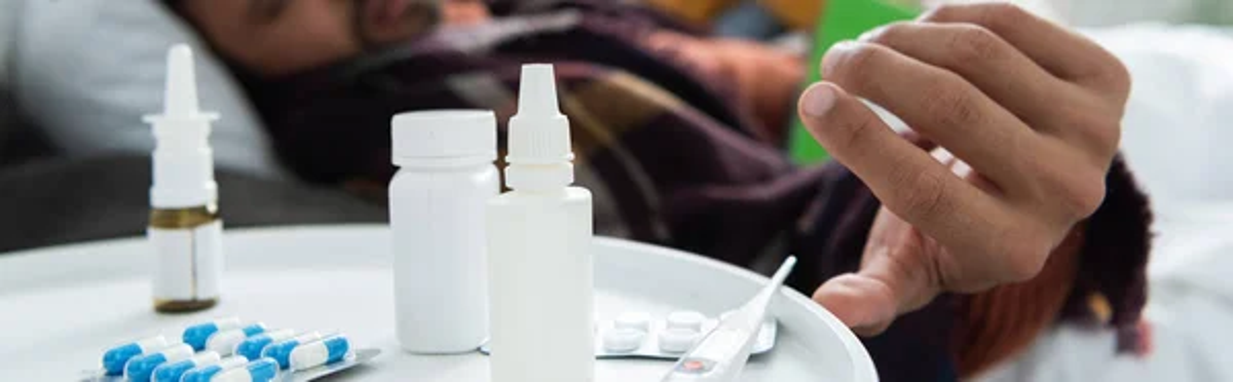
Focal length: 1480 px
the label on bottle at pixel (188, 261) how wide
The width of the label on bottle at pixel (188, 261) is 3 cm.
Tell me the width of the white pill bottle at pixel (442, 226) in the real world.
Measured across, the white pill bottle at pixel (442, 226) comes to 3 cm.
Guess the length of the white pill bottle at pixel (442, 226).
The physical length of the white pill bottle at pixel (442, 226) comes to roughly 8 cm.
